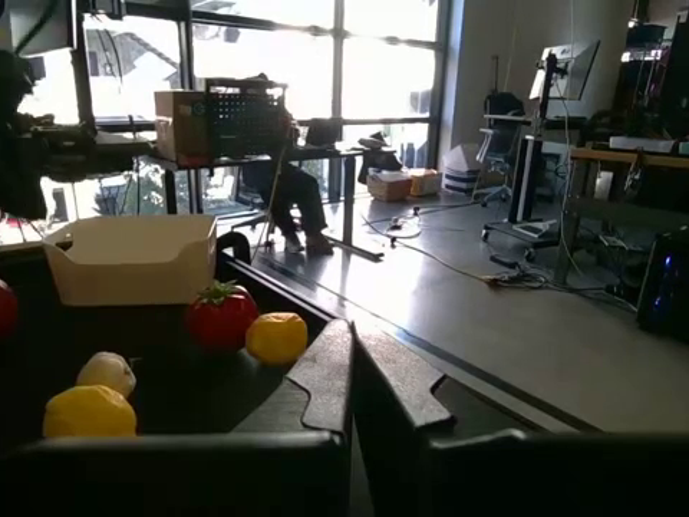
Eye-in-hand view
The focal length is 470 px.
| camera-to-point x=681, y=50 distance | 3.21 meters |
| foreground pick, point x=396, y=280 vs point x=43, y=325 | point x=43, y=325 |
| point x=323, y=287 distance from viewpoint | 2.88 meters |
